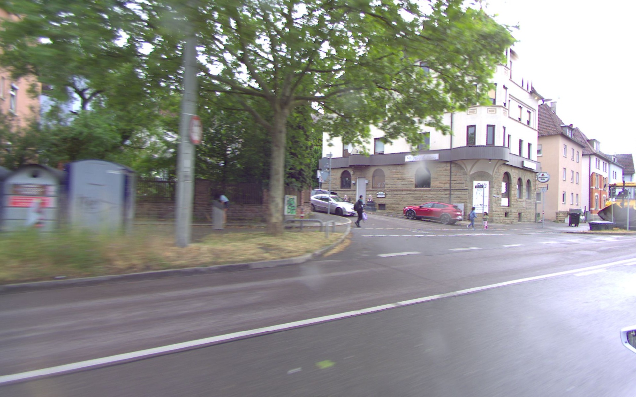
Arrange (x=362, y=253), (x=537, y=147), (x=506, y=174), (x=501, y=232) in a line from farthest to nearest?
(x=537, y=147) > (x=506, y=174) > (x=501, y=232) > (x=362, y=253)

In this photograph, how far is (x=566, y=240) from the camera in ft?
45.9

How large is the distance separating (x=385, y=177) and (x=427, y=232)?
17.2 m

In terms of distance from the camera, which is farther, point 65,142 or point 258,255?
point 65,142

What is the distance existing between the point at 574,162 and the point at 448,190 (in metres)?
28.7

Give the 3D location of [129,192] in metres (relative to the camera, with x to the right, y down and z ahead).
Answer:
(-4.74, -0.22, 8.10)

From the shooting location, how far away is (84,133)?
1417 cm

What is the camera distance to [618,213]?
85.0 ft

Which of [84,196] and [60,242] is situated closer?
[60,242]

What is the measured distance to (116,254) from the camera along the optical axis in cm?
591

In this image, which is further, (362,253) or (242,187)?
(242,187)

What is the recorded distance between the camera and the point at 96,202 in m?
6.98

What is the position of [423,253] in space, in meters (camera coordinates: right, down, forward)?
(2.84, 1.40, 9.01)

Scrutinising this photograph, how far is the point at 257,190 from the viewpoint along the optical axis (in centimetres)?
1648

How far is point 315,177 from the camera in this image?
3830 cm

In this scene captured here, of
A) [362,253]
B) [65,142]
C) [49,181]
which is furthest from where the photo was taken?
[65,142]

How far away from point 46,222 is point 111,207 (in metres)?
1.31

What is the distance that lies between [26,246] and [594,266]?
470 inches

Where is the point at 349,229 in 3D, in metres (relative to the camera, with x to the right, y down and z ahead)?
(1.27, 1.21, 14.31)

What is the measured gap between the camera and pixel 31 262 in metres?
5.29

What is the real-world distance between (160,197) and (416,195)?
2188cm

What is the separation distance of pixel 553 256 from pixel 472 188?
61.7ft

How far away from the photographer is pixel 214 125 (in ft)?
49.2
